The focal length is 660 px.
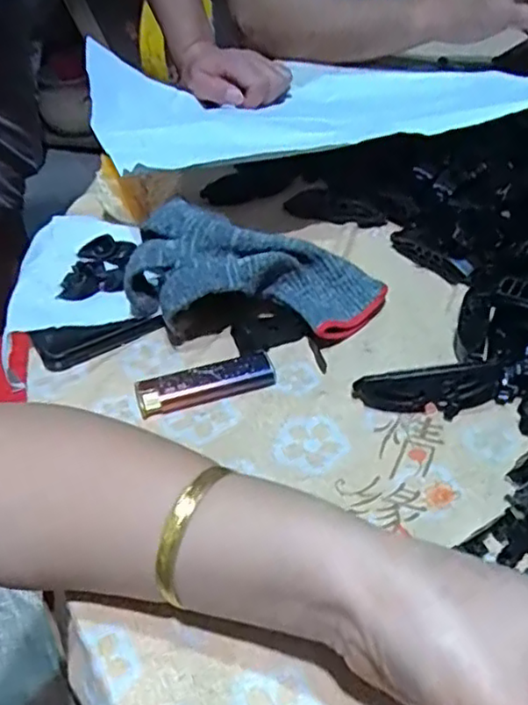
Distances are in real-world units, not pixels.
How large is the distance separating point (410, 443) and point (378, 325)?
3.94 inches

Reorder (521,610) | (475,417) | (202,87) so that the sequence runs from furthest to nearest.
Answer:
(202,87), (475,417), (521,610)

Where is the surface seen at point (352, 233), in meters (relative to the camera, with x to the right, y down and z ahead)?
(0.068, -0.092, 0.509)

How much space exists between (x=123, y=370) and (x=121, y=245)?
0.111 meters

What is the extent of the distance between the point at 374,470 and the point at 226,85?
18.65 inches

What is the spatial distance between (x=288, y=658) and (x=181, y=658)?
45 millimetres

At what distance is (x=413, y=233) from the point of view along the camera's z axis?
487 millimetres

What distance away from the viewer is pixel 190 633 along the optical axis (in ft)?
0.923

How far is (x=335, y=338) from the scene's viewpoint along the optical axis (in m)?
0.407

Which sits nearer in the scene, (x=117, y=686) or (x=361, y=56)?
(x=117, y=686)

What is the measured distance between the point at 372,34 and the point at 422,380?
53.7 centimetres

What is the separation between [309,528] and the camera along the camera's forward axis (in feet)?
0.758

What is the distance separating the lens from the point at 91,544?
10.58 inches

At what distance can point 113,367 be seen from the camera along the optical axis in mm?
406

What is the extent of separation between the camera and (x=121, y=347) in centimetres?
41.6

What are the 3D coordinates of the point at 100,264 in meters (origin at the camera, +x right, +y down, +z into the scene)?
(-0.113, -0.061, 0.458)

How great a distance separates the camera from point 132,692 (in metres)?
0.266

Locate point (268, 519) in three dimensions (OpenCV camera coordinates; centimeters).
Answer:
(0.2, 6.0, 23.8)

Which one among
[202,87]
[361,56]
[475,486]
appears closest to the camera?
[475,486]

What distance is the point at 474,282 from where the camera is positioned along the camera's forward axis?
1.442 feet

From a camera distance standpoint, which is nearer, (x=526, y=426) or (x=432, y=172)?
(x=526, y=426)

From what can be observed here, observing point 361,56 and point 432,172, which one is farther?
point 361,56

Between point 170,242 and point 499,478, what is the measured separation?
236mm
